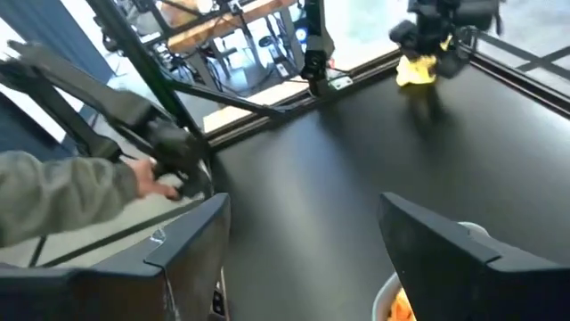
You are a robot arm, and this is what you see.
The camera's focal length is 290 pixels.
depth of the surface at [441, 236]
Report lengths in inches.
3in

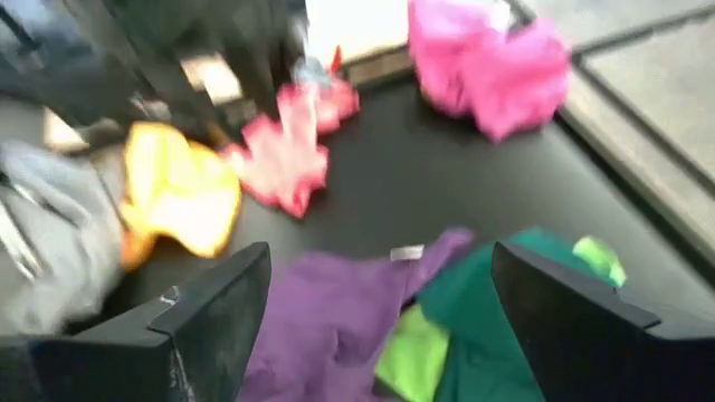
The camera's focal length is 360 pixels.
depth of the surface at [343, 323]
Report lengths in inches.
13in

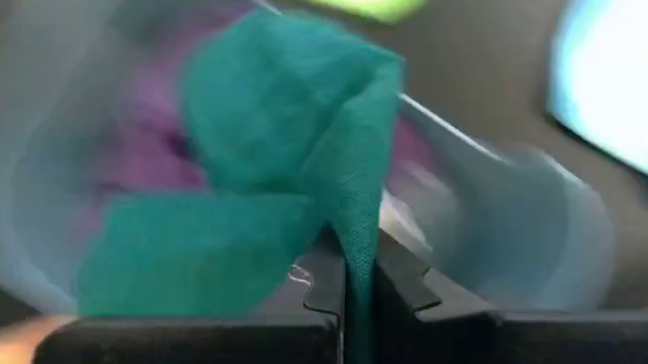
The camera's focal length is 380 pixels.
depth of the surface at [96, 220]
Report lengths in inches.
11in

